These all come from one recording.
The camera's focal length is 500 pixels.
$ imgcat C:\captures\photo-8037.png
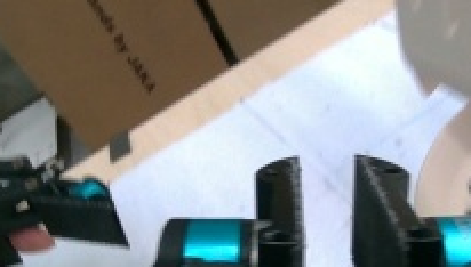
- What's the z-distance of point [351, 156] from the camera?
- 292 millimeters
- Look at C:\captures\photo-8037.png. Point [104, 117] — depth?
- 1922 millimeters
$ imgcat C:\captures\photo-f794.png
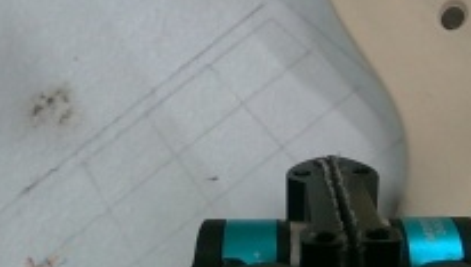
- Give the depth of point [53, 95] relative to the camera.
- 173 millimeters
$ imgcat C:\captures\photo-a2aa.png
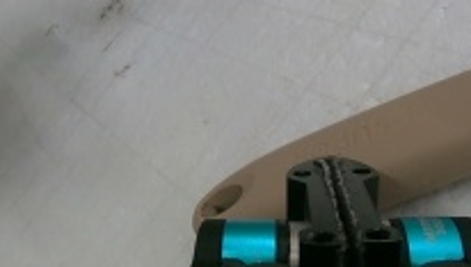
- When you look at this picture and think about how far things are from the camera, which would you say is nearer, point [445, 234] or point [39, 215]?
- point [445, 234]
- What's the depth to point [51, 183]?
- 205 millimeters
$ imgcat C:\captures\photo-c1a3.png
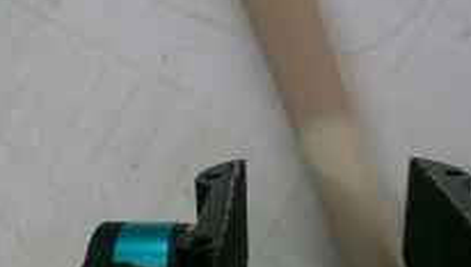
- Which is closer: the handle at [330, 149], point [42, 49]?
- the handle at [330, 149]
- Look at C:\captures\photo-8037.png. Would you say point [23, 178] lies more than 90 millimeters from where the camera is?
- yes
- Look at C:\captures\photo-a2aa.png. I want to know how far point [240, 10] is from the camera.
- 192 millimeters
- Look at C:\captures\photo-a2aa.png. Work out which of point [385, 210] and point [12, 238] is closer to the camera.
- point [385, 210]
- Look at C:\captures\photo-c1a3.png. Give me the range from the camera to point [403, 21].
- 140 millimeters
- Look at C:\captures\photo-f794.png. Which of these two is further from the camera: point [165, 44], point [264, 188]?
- point [165, 44]
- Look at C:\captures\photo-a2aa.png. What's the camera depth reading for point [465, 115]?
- 97 millimeters
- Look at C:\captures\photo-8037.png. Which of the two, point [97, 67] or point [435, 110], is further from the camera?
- point [97, 67]
